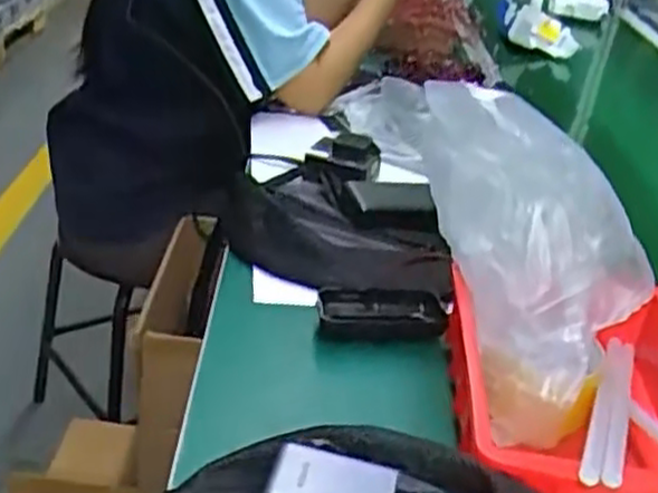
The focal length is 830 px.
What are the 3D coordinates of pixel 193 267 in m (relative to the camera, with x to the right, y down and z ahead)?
(-0.171, 0.026, 1.052)

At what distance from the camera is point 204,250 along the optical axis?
1.051 meters

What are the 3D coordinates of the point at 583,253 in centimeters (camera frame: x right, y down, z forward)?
(17.2, 0.5, 56.5)

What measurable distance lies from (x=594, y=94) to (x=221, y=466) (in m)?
1.826

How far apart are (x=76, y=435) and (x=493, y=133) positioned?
1015 mm

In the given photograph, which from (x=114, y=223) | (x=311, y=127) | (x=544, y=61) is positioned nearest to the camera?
(x=311, y=127)

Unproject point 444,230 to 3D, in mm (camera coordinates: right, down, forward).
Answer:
(89, -13, 648)

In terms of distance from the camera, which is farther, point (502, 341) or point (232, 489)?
point (502, 341)

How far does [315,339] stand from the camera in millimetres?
722

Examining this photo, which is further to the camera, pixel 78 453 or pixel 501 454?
pixel 78 453

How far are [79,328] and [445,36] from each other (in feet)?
2.935

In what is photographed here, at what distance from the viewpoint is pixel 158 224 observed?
4.148ft

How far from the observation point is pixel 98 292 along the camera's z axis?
4.857 feet

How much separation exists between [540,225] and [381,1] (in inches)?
25.65

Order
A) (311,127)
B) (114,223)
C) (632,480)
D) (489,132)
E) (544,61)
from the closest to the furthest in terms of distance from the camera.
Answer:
(632,480), (489,132), (311,127), (114,223), (544,61)

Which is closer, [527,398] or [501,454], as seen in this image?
[501,454]

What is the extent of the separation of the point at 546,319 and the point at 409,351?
0.524 feet

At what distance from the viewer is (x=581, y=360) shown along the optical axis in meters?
0.564

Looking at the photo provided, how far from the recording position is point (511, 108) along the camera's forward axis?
21.24 inches

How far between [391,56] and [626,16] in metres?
0.996

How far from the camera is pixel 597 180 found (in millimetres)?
547

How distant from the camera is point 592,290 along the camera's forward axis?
1.879ft

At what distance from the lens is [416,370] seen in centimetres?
69.9
